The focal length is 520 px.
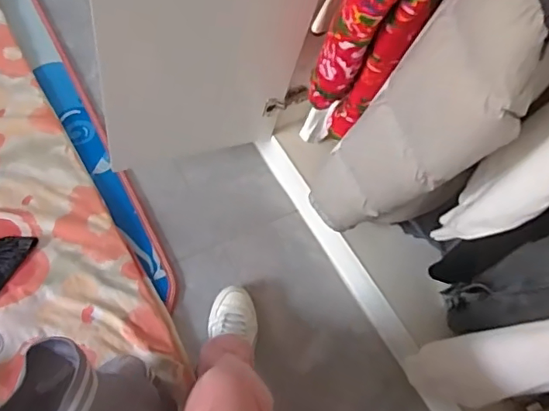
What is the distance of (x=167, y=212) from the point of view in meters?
1.292

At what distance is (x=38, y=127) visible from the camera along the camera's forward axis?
1288 millimetres

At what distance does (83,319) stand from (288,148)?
636 mm

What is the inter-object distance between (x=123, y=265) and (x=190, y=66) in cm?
46.9

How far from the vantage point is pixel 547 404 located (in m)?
1.117

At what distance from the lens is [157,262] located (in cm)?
118.3

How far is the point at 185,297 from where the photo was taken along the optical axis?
3.825 ft

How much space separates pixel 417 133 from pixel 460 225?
0.668 ft

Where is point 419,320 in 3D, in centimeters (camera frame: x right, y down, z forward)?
(28.3, 23.6, 119.9)

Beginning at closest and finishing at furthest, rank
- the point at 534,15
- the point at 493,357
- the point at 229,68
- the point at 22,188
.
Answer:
the point at 534,15 < the point at 493,357 < the point at 229,68 < the point at 22,188

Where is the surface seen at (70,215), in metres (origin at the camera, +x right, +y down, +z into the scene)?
(-0.487, 0.026, 1.171)

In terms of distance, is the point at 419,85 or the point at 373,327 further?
the point at 373,327

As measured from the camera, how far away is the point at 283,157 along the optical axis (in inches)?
52.30

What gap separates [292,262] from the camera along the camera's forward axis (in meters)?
1.283

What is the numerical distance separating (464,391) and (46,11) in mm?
1424

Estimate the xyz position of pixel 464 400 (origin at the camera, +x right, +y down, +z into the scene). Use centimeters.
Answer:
(29.1, 31.5, 96.0)

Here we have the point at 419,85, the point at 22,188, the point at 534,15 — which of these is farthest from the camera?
the point at 22,188

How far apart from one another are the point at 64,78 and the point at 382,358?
3.508 ft

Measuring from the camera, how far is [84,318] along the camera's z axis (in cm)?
105.1

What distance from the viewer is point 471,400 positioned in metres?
0.953

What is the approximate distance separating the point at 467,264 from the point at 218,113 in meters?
0.568

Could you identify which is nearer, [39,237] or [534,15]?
[534,15]
